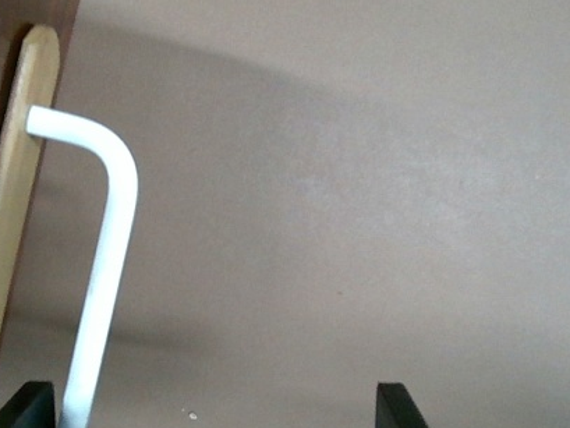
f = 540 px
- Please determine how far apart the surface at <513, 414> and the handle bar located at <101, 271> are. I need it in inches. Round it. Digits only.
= 11
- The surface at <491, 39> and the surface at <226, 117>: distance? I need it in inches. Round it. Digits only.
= 6
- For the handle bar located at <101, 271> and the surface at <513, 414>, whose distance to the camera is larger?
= surface at <513, 414>
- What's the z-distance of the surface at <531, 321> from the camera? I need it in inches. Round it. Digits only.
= 13
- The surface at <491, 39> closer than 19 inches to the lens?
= yes
